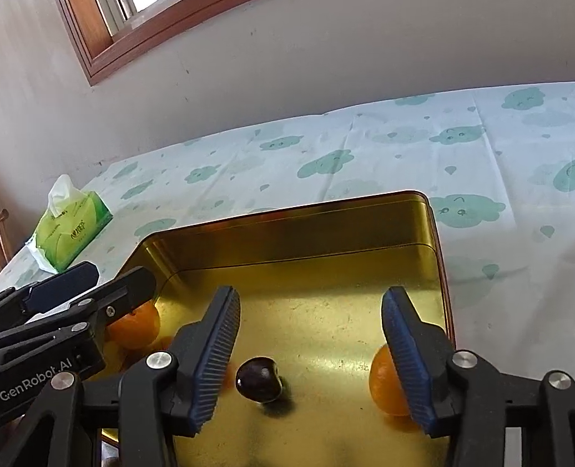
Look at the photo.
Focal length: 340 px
> Tell me if the spot at pixel (283, 166) is beyond 33 cm from the camera.
yes
> Can you tell how much farther the camera is from the spot at pixel (327, 101) than from the spot at pixel (484, 79)? No need to be exact.
approx. 15 cm
> What's the spatial distance between the spot at pixel (327, 53) and the spot at pixel (169, 177)? No need to be exact.
approx. 36 cm
> Camera distance of the spot at pixel (169, 177)? No need to be exact.
approx. 54 cm
